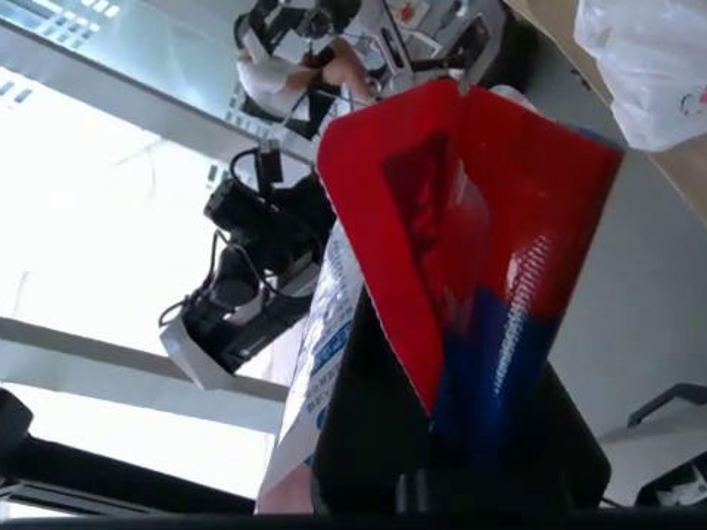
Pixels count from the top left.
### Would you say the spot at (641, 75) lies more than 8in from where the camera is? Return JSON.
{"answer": true}

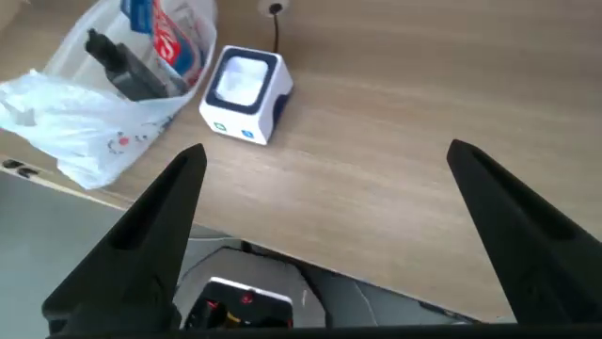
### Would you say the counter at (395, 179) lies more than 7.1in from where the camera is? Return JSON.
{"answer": true}

